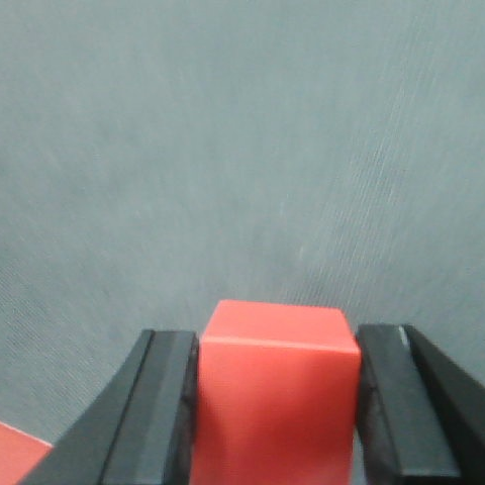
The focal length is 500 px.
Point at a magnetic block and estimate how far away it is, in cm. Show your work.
Pixel: (281, 364)
Edges: (199, 391), (356, 402)
Span in the image = sqrt((356 - 199)**2 + (402 - 391)**2) = 157 px
True span ~ 3.2 cm
Depth = focal length * true span / span in the image = 500 * 3.2 / 157 = 10.2 cm
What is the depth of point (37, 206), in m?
0.312
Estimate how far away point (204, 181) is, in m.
0.316
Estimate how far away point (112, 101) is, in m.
0.351
